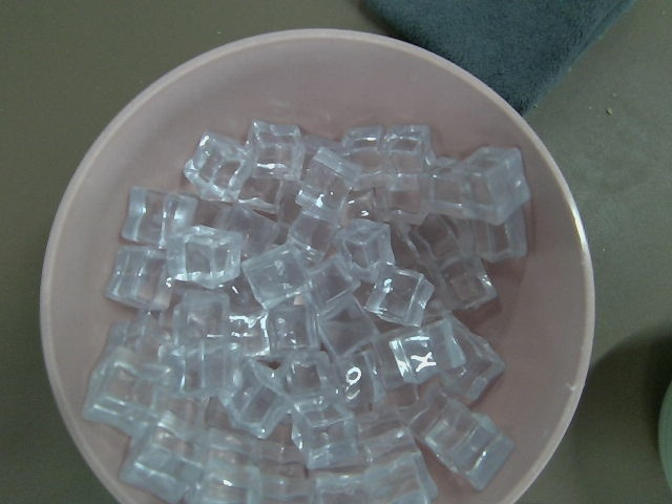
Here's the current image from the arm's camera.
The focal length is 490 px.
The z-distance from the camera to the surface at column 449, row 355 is two hundred three millimetres.
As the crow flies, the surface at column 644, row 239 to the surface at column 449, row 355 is one hundred fifty-nine millimetres.
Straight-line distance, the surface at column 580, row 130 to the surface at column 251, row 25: two hundred three millimetres.
